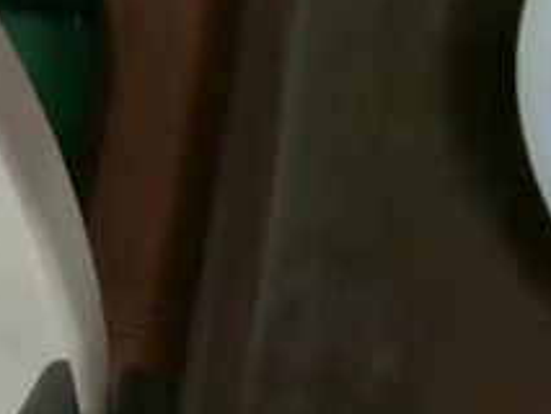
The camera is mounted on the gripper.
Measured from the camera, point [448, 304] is 23.5 centimeters away.
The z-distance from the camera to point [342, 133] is 25.0 centimeters.
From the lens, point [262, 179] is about 24.6 centimeters away.
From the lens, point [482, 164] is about 24.6 centimeters away.
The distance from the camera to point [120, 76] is 26.0 centimeters.
